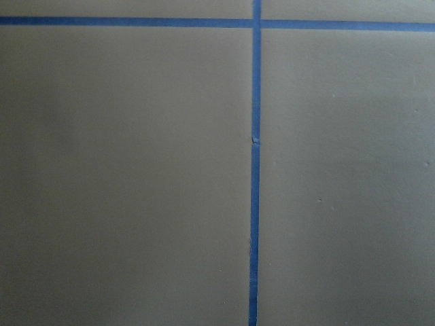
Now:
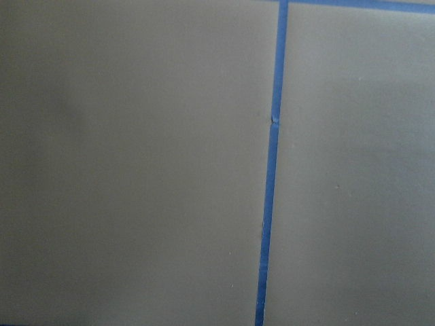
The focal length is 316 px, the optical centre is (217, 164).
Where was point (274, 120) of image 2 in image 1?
[255, 140]
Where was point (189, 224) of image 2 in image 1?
[178, 245]
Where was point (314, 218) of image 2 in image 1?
[299, 232]
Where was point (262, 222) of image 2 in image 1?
[249, 238]
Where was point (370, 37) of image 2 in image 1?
[341, 56]
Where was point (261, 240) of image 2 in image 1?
[249, 256]
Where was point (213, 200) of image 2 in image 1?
[201, 219]
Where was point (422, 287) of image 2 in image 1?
[408, 293]
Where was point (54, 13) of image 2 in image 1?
[39, 50]
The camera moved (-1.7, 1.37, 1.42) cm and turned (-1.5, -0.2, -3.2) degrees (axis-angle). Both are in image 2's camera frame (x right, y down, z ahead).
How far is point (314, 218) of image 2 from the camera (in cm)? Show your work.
In image 1: (299, 232)
Lens distortion: small
With the camera's turn undone = (299, 232) rotated by (1.5, 0.2, 3.2) degrees = (296, 228)
Disparity in x = 296 - 314 = -18 px
Pixels from centre = 296 - 217 = 79 px
Depth = (focal length * move right - pixels from centre * move ahead) / disparity = (316 * (-1.7) - 79 * 1.42) / (-18) = (-537.2 - 112.18) / (-18) = -649.38 / (-18) = 36.1 cm
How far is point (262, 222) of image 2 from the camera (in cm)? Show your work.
In image 1: (249, 238)
Lens distortion: small
With the camera's turn undone = (249, 238) rotated by (1.5, 0.2, 3.2) degrees = (246, 231)
Disparity in x = 246 - 262 = -16 px
Pixels from centre = 246 - 217 = 29 px
Depth = (focal length * move right - pixels from centre * move ahead) / disparity = (316 * (-1.7) - 29 * 1.42) / (-16) = (-537.2 - 41.18) / (-16) = -578.38 / (-16) = 36.1 cm
